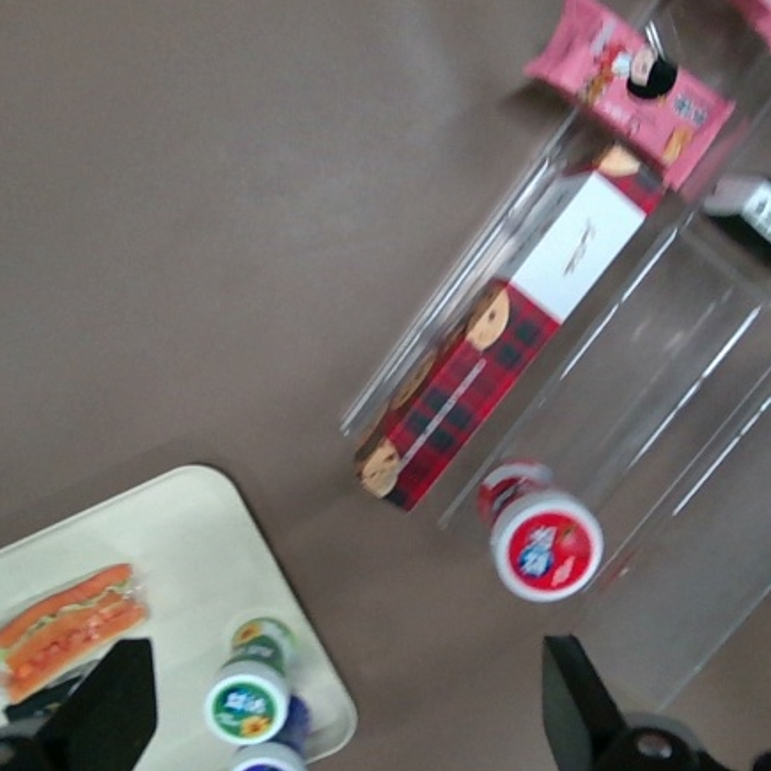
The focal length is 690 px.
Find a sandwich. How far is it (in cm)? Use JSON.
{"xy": [68, 626], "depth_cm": 47.3}
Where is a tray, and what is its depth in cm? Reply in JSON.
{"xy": [178, 534], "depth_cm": 52.4}
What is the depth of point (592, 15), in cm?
39.9
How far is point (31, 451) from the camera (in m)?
0.51
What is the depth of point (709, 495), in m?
0.53
